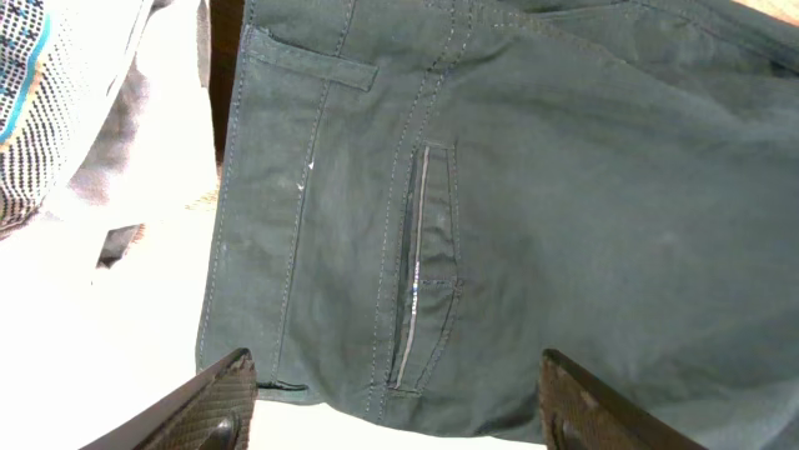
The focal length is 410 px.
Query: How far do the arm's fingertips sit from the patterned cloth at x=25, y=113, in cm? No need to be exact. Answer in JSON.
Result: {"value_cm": 13}
